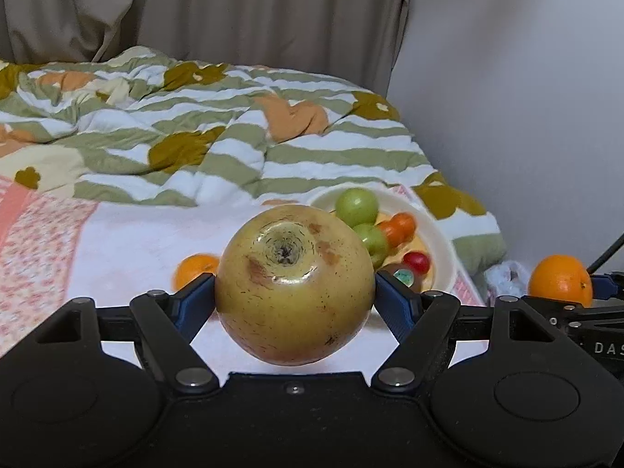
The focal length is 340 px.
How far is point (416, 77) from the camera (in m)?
1.247
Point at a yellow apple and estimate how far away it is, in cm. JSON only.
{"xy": [294, 285], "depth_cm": 11.9}
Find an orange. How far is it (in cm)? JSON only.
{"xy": [559, 276], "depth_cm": 17.8}
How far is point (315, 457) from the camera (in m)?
0.042
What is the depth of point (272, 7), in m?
1.249
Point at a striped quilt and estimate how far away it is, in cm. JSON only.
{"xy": [146, 127], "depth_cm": 82.3}
